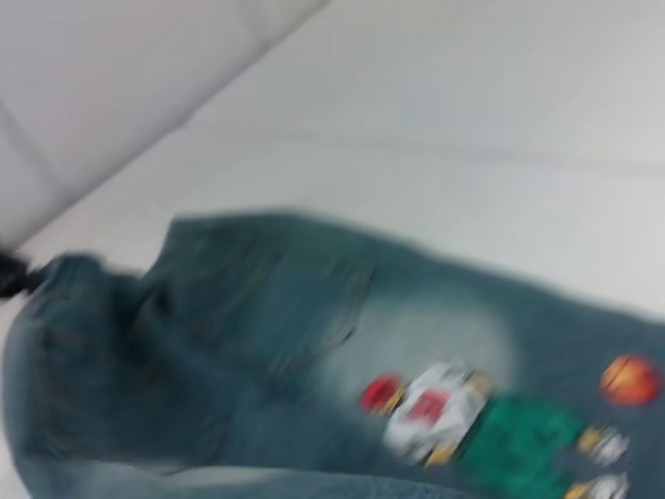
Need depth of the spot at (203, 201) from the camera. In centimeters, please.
74.0 centimeters
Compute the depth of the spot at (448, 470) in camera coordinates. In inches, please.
13.7 inches
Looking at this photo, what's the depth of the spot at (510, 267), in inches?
17.5 inches
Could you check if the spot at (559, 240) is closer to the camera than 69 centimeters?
yes
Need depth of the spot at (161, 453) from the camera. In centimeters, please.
45.2 centimeters
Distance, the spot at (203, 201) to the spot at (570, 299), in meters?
0.466 meters
